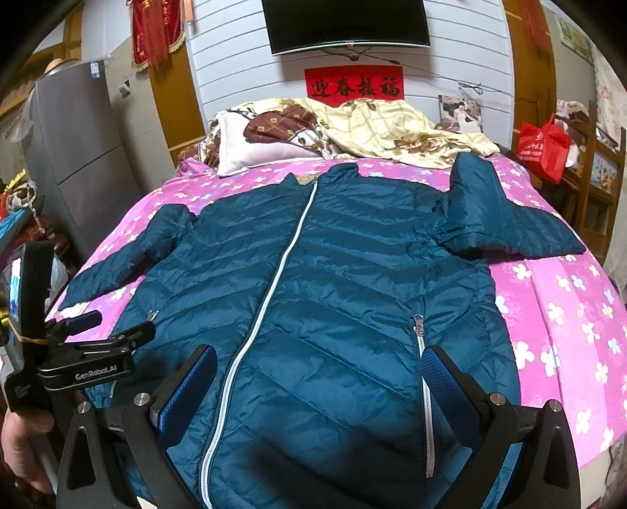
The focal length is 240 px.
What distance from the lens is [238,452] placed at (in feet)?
0.489

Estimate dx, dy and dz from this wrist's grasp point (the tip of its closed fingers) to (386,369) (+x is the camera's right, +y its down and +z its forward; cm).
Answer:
(6.0, 4.3, 6.6)

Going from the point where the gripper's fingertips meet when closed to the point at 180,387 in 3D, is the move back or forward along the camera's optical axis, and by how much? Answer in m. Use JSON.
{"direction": "back", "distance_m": 0.059}

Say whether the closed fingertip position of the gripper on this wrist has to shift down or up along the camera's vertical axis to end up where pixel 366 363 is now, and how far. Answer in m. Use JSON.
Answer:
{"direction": "down", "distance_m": 0.039}

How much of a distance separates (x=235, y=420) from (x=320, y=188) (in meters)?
0.449

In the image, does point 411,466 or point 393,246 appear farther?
point 393,246

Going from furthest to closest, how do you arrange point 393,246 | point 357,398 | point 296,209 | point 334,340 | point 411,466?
point 296,209 > point 393,246 > point 334,340 > point 357,398 > point 411,466

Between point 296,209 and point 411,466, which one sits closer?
point 411,466

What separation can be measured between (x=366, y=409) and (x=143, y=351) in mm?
272

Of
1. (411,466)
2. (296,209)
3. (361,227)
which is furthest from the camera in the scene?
(296,209)

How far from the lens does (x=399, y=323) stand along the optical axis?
0.764 feet

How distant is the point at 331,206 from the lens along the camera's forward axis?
0.438 m

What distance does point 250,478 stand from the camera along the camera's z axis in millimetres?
133

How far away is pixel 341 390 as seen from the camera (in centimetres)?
18.5

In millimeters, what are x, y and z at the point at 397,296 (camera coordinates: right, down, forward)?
(90, 20, 257)

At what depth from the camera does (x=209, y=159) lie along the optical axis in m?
0.928

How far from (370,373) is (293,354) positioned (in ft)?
0.235

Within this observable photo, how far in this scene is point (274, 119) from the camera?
0.738 m

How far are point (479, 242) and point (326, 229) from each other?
23.4 cm

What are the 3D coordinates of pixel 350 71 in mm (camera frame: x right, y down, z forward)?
(166, -999, 843)

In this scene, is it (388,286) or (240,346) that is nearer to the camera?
(240,346)

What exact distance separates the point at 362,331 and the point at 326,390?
0.069 m

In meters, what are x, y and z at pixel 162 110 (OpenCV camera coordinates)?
(-0.957, -1.042, 0.997)

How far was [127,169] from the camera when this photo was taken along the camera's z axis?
3.448 feet

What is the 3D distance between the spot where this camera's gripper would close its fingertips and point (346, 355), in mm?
90

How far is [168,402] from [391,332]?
0.671 feet

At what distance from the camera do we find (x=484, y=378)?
6.55 inches
